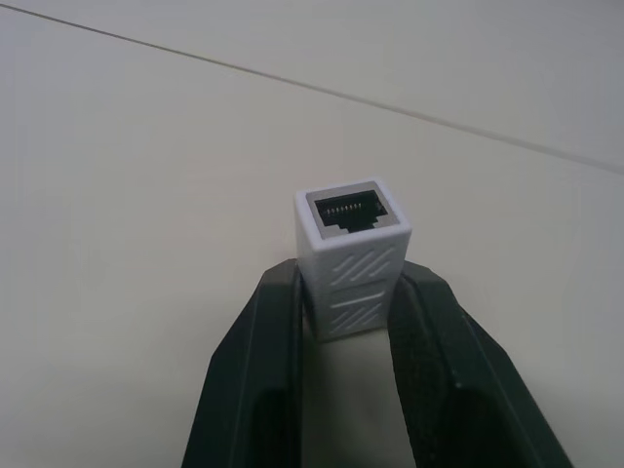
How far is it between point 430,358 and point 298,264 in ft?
0.120

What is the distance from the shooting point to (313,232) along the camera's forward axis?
0.246 feet

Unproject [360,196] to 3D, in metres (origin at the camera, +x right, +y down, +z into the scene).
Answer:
(0.010, -0.008, 0.081)

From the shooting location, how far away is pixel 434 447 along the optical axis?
0.209 feet

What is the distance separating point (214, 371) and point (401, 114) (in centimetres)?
13.1

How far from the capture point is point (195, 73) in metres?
0.167

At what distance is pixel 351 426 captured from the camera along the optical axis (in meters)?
0.084

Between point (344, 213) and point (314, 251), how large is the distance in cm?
1.1

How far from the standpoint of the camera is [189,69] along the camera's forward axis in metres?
0.169

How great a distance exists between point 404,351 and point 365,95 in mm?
120

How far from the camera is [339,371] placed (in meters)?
0.091

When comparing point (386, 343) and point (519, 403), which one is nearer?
point (519, 403)

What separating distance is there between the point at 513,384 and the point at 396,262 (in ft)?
0.099

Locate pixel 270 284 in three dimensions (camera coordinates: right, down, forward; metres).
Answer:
(-0.008, 0.010, 0.080)

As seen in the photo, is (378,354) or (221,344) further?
(378,354)

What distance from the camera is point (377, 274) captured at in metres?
0.080

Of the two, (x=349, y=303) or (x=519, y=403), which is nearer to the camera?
(x=519, y=403)

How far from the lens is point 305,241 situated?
0.258ft

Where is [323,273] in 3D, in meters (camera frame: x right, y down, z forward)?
(0.002, 0.008, 0.078)

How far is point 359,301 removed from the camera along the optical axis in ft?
0.279

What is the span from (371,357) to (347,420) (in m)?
0.016
